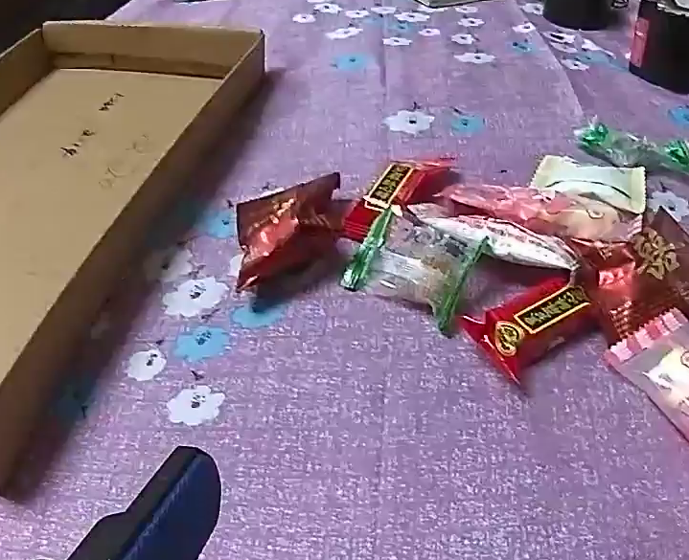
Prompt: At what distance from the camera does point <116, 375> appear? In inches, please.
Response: 8.9 inches.

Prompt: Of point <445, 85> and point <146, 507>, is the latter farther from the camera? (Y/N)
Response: N.

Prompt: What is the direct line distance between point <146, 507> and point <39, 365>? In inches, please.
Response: 5.6 inches.

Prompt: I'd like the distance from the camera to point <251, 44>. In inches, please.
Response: 14.0 inches.

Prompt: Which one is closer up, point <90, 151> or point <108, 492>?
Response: Point <108, 492>.

